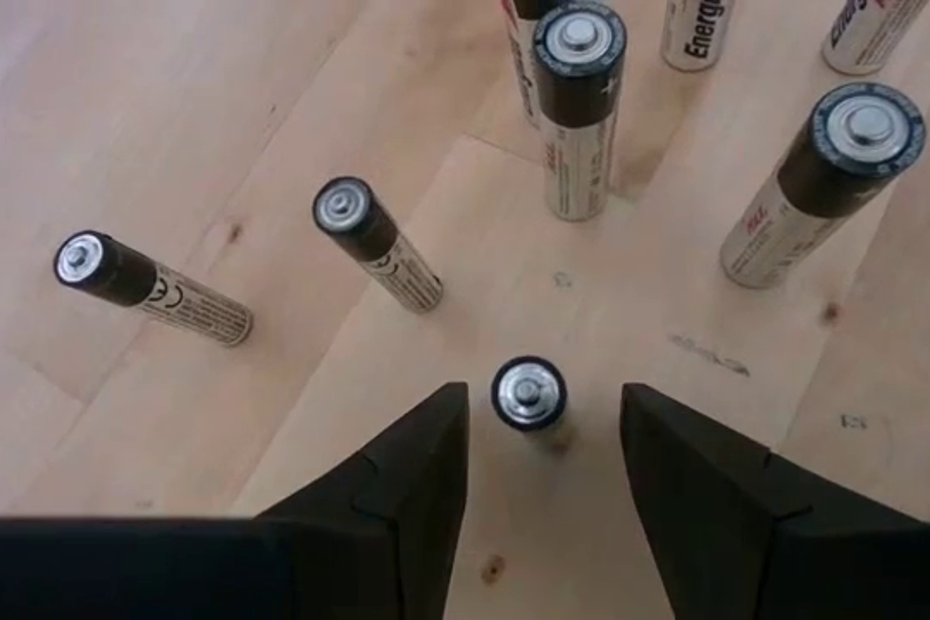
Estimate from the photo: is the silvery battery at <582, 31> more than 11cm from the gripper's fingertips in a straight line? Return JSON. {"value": false}
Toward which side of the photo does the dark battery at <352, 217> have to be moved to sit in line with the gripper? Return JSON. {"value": "right"}
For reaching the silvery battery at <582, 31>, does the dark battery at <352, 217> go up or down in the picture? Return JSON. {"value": "up"}
